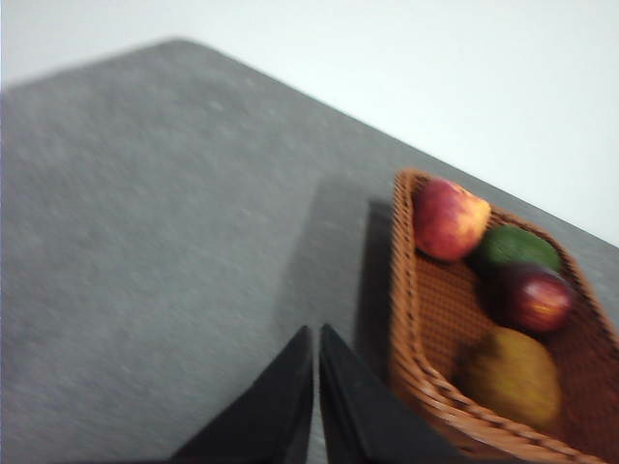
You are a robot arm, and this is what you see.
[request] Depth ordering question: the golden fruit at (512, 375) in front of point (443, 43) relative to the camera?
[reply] Yes.
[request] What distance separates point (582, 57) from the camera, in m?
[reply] 0.633
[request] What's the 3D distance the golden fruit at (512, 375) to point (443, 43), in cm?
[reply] 52.7
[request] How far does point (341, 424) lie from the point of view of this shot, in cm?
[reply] 8.5
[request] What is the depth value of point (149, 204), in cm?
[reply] 32.4
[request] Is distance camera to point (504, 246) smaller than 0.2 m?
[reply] No.
